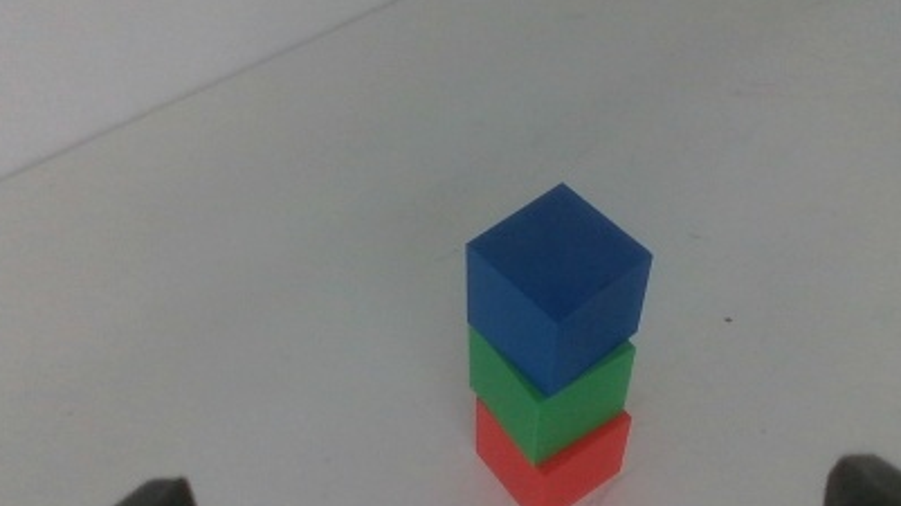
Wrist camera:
Side to side, the width of the blue cube seen at [560, 264] is about 7 centimetres.
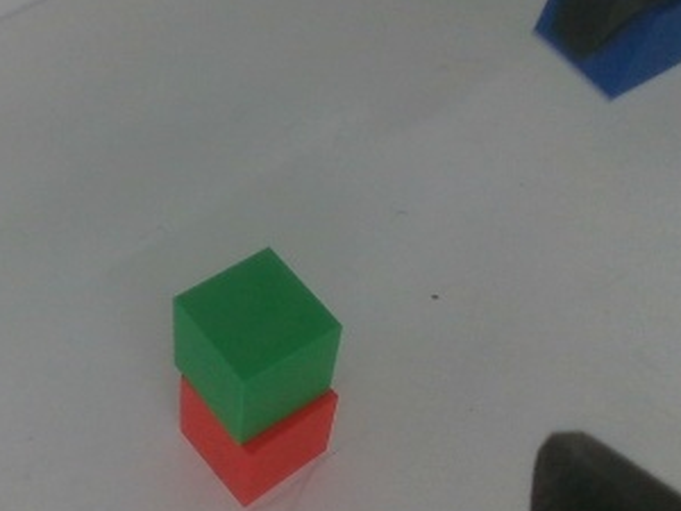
Side to side, the width of the small matte green cube seen at [255, 330] is about 7 centimetres.
